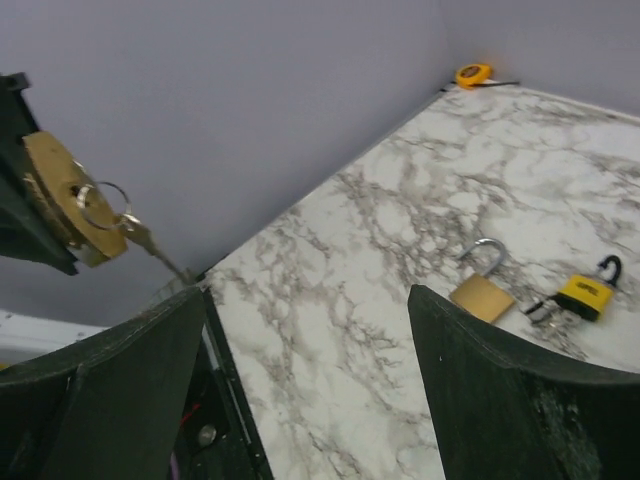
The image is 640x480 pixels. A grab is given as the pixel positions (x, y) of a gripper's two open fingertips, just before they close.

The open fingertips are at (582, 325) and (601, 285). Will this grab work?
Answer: Yes

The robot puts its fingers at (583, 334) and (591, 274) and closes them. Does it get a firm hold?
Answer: Yes

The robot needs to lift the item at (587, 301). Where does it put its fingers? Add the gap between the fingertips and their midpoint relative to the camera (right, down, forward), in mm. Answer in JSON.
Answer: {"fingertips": [[540, 297], [623, 304]], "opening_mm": 83, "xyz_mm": [301, 69, 455]}

